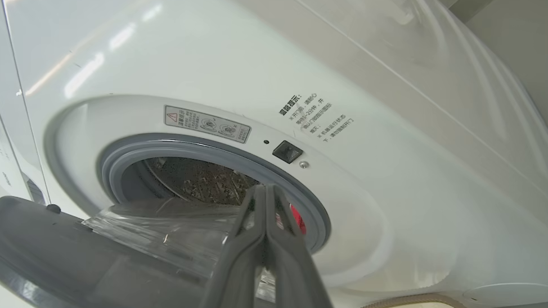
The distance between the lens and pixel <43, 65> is 20.1 cm.
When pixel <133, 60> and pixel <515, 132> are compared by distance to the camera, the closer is pixel <133, 60>.
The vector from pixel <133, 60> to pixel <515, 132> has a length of 38.9 cm.
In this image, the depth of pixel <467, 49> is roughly 38.3 cm.
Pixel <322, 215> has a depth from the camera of 32.2 cm.
